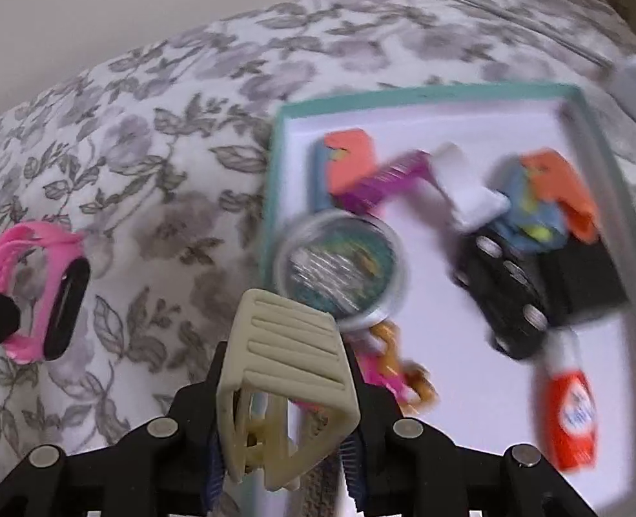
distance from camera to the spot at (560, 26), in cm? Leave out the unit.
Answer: 30.3
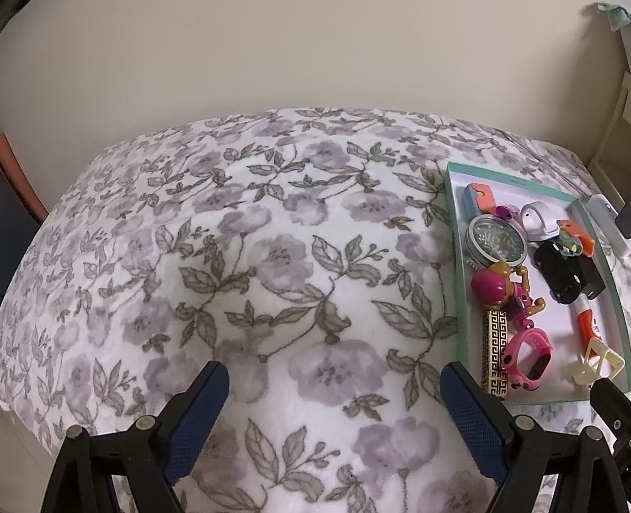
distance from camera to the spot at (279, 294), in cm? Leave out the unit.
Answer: 26.9
